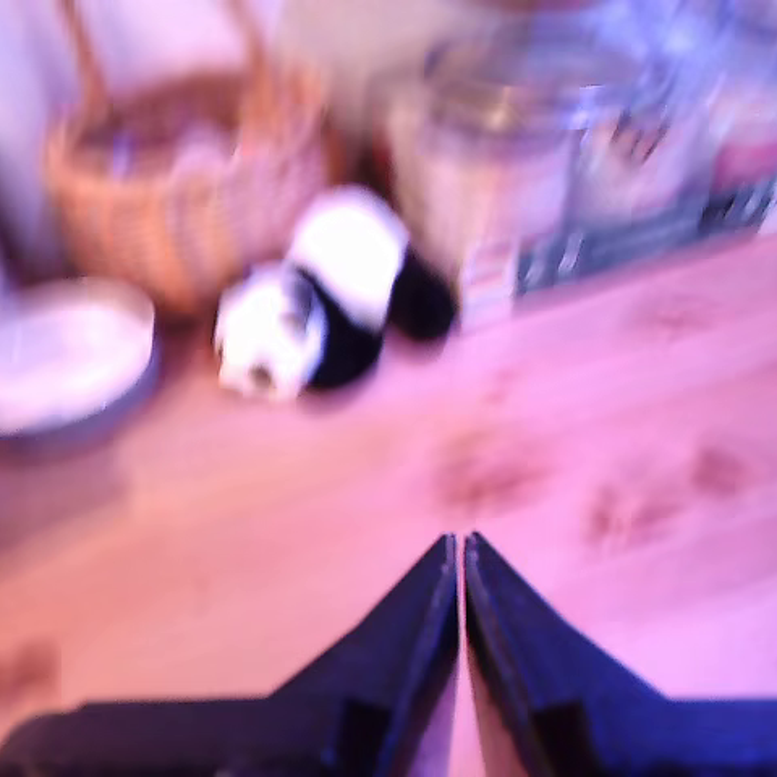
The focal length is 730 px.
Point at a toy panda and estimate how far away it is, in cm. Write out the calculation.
Position in the image: (303, 324)
Endpoints: (215, 345), (414, 251)
Apparent size = √((414 - 215)² + (345 - 251)²) = 220 px
True size ≈ 14.5 cm
Depth = focal length × true size / apparent size = 730 × 14.5 / 220 = 48.1 cm
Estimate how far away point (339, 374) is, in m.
0.460
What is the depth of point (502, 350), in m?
0.485
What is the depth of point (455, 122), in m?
0.477
